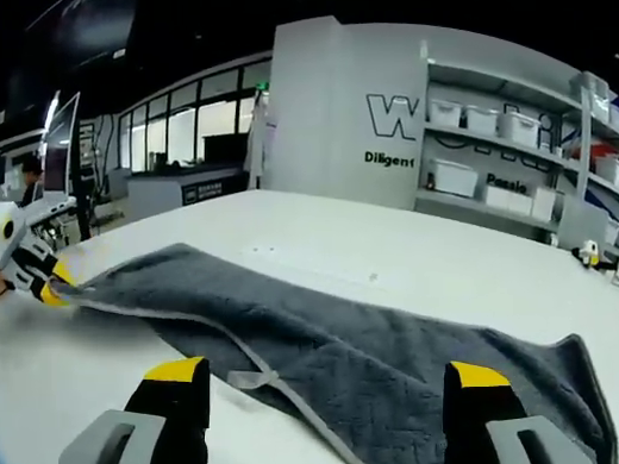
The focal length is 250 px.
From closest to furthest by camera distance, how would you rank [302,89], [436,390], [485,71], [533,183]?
[436,390] < [485,71] < [533,183] < [302,89]

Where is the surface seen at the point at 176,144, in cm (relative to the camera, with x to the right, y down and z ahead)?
(-261.7, -175.9, 427.4)

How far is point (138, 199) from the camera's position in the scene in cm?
232.1

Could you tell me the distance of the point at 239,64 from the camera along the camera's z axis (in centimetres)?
327.7

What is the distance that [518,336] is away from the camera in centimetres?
23.0

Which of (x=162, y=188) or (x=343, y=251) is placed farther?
(x=162, y=188)

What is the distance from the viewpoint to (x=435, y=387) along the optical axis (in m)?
0.173

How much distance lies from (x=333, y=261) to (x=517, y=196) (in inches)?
81.68

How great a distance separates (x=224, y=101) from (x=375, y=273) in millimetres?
4212

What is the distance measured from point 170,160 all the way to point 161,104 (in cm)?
135.0

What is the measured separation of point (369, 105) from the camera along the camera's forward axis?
2345mm

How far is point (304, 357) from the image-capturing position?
21.4 centimetres

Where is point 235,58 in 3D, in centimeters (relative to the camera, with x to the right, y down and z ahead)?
(-121.4, -279.4, 321.9)

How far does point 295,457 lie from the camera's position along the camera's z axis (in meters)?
0.123

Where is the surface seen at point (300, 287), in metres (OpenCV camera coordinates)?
(-0.013, 0.078, 0.353)

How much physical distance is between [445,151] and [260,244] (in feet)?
7.624

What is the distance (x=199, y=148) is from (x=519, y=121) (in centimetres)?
455.6

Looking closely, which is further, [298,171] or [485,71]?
[298,171]

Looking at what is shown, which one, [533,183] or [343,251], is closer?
[343,251]

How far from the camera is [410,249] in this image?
0.526 metres

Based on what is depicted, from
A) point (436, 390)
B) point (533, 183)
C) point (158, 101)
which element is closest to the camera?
point (436, 390)

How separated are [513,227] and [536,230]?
291mm

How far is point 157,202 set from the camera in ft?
7.170
